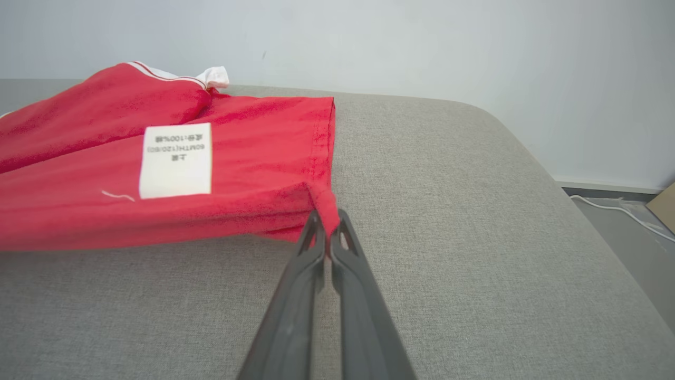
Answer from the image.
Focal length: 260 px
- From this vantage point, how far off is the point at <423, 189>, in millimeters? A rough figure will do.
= 263
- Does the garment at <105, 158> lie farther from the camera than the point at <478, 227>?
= No
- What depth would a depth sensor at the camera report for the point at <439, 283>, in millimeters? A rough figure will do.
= 200
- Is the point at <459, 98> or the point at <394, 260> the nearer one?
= point at <394, 260>
